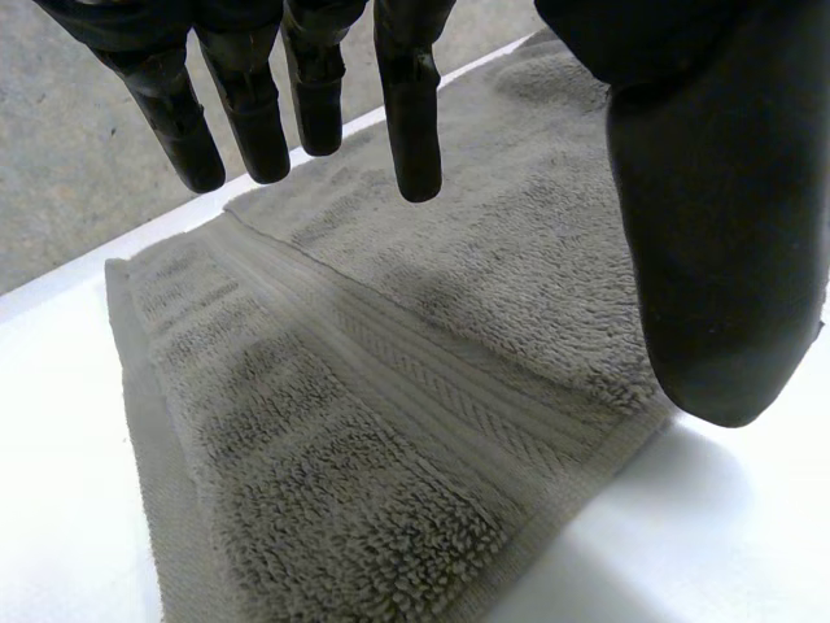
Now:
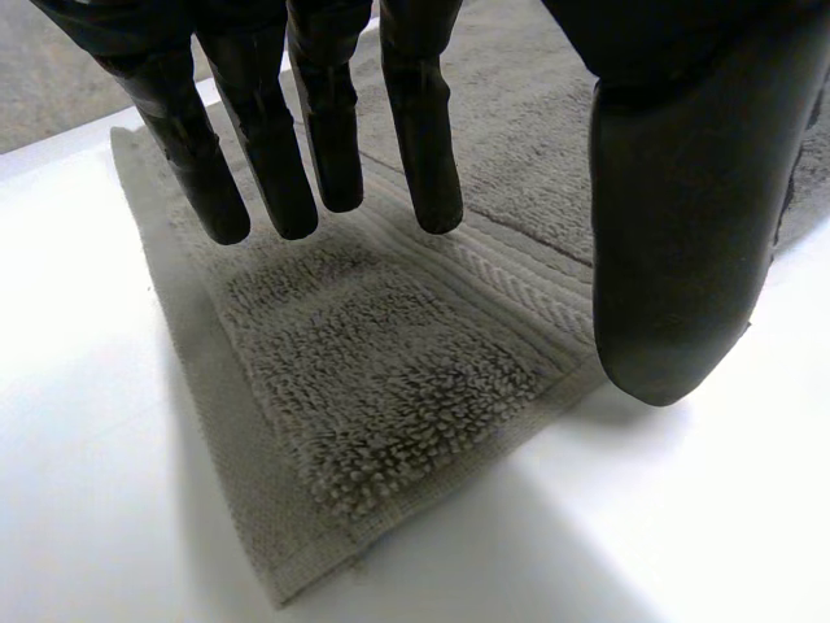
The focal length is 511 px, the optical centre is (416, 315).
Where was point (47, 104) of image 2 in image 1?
[53, 238]
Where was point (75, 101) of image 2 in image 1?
[79, 233]
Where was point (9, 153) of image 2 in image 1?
[19, 288]
